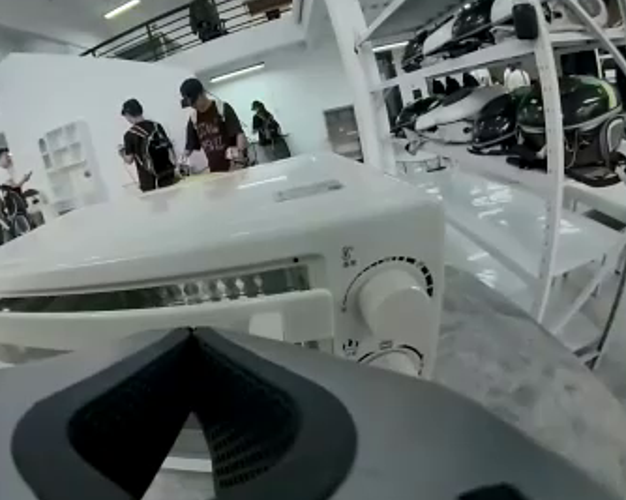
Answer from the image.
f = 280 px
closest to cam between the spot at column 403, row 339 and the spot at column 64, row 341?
spot at column 64, row 341
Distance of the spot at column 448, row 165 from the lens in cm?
283.1
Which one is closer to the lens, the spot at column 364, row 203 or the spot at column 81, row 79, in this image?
spot at column 364, row 203
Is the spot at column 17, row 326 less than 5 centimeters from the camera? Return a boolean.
False
